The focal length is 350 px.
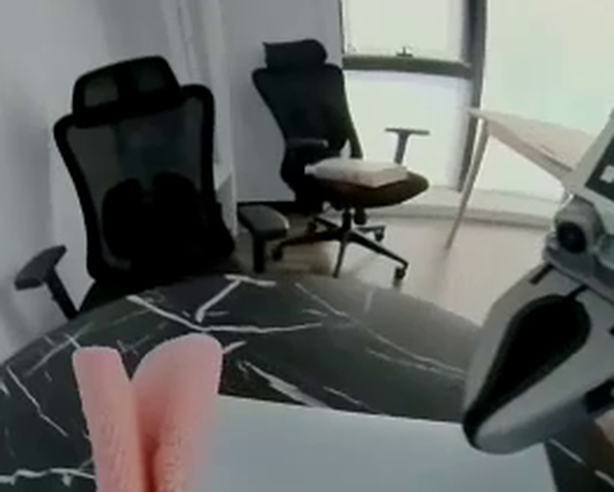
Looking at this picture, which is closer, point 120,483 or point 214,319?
point 120,483

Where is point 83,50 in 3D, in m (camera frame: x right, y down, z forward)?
(-0.845, -0.913, 1.314)

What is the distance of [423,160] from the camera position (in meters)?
2.761

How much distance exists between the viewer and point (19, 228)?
78.9 cm

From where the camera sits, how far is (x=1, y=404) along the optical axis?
265mm

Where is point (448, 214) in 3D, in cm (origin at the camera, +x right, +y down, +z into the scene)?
(95.7, -23.4, 261.1)

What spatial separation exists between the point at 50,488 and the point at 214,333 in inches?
9.92

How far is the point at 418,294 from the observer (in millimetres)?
1798

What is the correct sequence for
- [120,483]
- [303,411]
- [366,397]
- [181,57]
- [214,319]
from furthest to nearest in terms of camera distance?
[181,57], [214,319], [366,397], [303,411], [120,483]

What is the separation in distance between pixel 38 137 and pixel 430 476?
1.276 meters

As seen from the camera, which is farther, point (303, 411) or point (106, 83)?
point (106, 83)

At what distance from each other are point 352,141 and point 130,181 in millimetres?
1316

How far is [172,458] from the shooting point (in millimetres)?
86

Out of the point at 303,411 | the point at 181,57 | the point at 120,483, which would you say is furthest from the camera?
the point at 181,57

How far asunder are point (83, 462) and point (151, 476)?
24.6 centimetres

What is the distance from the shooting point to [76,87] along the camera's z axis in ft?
3.183

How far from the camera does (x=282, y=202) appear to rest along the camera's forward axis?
226.7cm

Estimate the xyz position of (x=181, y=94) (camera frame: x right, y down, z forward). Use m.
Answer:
(-0.357, -0.497, 1.102)

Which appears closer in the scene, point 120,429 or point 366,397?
point 120,429

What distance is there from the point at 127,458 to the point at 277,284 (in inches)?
16.67

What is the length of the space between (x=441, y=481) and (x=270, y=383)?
18.8 cm

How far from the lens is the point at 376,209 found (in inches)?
99.30

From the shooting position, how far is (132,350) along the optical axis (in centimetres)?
36.6
